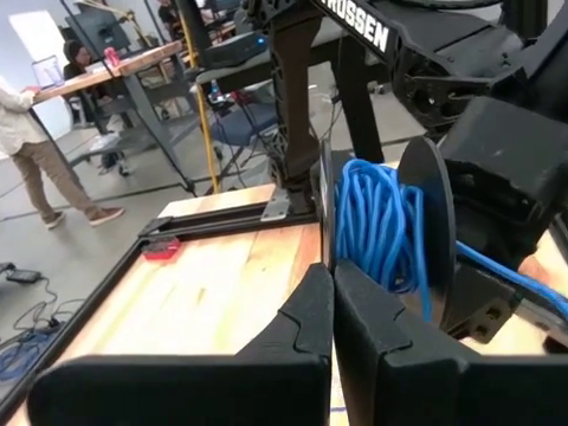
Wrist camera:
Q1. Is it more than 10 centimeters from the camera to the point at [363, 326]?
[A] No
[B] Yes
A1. [A] No

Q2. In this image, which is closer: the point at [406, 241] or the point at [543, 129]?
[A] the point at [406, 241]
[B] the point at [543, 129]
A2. [A] the point at [406, 241]

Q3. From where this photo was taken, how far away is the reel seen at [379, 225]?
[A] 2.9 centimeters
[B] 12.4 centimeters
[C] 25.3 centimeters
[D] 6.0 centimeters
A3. [B] 12.4 centimeters

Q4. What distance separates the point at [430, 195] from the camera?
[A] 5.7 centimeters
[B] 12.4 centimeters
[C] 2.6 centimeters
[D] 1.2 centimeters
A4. [B] 12.4 centimeters

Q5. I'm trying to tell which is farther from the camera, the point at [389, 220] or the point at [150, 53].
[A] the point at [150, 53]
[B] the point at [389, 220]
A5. [A] the point at [150, 53]

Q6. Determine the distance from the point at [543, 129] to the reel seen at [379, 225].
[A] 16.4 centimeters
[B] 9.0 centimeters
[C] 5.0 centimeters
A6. [B] 9.0 centimeters

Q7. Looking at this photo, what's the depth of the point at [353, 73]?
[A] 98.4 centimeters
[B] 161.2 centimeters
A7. [A] 98.4 centimeters

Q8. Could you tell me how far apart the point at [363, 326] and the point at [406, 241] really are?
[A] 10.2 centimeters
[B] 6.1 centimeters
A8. [B] 6.1 centimeters

